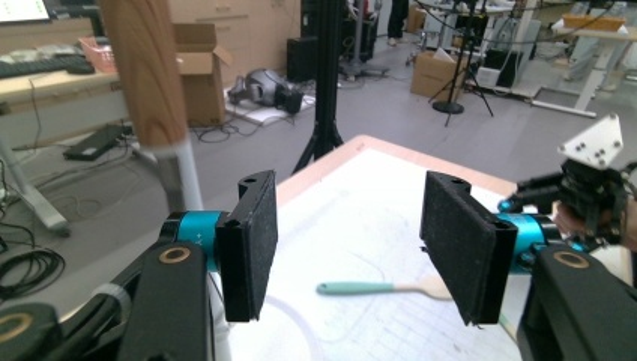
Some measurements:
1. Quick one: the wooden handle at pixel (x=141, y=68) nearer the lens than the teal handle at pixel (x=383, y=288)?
yes
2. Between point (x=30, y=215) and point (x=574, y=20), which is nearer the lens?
point (x=30, y=215)
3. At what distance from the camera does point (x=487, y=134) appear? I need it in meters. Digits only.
2.43
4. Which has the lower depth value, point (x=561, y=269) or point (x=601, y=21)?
point (x=561, y=269)
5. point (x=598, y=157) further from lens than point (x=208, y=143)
no
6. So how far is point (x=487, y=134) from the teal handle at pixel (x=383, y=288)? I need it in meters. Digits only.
2.36
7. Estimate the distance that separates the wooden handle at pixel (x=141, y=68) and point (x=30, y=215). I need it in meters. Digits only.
1.82
